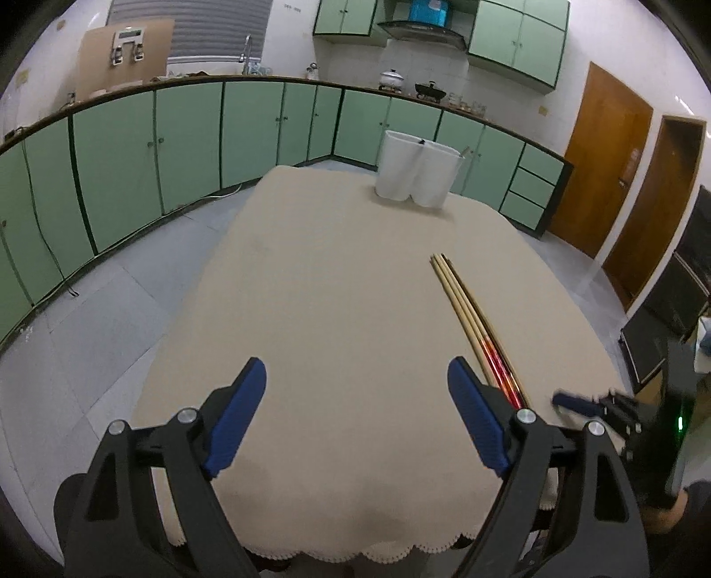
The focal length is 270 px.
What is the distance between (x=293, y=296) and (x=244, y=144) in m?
1.657

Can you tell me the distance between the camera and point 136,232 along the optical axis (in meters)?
1.050

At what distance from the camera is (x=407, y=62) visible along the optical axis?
2064mm

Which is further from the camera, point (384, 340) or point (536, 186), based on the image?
point (536, 186)

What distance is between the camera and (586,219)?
2.112 metres

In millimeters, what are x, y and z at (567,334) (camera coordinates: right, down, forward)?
(297, 59, 299)

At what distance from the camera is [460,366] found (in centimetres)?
10.2

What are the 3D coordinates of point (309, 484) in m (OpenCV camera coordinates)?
(-0.030, 0.121, 0.139)

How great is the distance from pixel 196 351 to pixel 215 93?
1.553m

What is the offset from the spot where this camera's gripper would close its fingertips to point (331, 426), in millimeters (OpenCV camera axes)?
(-18, 58, 43)

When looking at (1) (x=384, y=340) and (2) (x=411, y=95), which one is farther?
(2) (x=411, y=95)

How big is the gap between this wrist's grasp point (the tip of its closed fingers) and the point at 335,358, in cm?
9.2

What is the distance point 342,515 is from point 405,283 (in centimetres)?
24.4

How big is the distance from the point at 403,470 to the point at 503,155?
239.7 centimetres

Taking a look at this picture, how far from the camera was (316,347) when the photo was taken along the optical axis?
0.223 metres

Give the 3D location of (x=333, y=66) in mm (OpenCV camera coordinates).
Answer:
(-279, -2609, 2351)

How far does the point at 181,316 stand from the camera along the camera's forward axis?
21.5 cm

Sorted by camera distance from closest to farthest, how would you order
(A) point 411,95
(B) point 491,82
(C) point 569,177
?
(C) point 569,177 < (B) point 491,82 < (A) point 411,95

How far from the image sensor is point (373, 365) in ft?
0.719

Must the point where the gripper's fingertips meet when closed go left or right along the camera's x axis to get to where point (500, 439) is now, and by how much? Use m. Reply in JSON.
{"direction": "right", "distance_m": 0.043}

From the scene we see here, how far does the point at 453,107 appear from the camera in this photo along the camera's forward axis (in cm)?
187.8

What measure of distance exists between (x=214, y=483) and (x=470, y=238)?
0.485m

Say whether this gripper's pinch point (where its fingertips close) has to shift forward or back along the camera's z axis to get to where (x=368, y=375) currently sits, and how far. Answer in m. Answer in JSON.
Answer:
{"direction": "forward", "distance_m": 0.080}

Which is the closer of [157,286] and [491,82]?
[157,286]

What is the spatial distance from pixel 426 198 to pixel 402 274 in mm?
257

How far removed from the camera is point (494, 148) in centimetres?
183.1

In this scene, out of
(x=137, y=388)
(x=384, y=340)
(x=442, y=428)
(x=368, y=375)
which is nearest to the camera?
(x=442, y=428)
